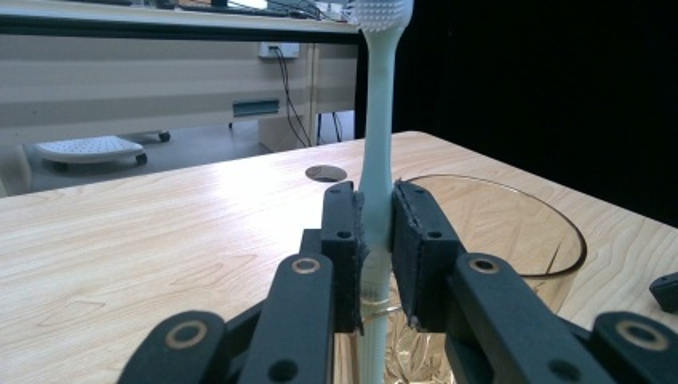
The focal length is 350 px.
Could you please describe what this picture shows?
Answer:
A black gripper holds a pale green toothbrush upright at a transparent amber glass on a light wooden table, with a desk and some cables in the background.
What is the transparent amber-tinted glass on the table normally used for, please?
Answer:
Holding drinks
The point located at <376, 160> or the point at <456, 343>, which one's closer?
Answer:
The point at <456, 343>.
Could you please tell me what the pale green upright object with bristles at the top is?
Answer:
A toothbrush
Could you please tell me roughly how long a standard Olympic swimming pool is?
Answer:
A standard Olympic swimming pool is 50 metres long.
